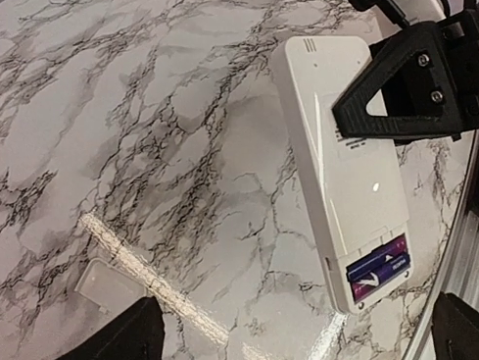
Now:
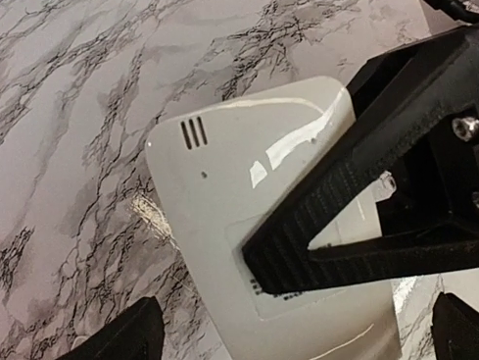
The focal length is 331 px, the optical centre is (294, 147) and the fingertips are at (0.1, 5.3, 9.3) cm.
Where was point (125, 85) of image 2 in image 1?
[143, 71]
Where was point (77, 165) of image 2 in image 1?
[101, 125]
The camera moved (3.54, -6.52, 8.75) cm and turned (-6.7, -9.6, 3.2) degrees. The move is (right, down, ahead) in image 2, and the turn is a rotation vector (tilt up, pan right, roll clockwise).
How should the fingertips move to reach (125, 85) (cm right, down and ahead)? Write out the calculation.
Match in image 1: (143, 71)
Lens distortion: significant, but it mostly cancels in the depth
Corrected for the turn = (143, 71) rotated by (6.7, 9.6, -3.2) degrees = (197, 42)
Parallax in x = 197 - 125 = 72 px
Pixels from centre = 197 - 294 = -97 px
Depth = (focal length * move right - pixels from centre * move ahead) / parallax = (331 * 3.54 - (-97) * 8.75) / 72 = (1171.74 - (-848.75)) / 72 = 2020.49 / 72 = 28.1 cm
Right of the camera ~ -15.8 cm
Down from the camera ~ -5.8 cm
From the fingertips = (right, down, depth) - fingertips = (-15.8, -5.8, 28.1) - (0.1, 5.3, 9.3) = (-15.9, -11.1, 18.8) cm
Would closing now pinch that exact spot? no
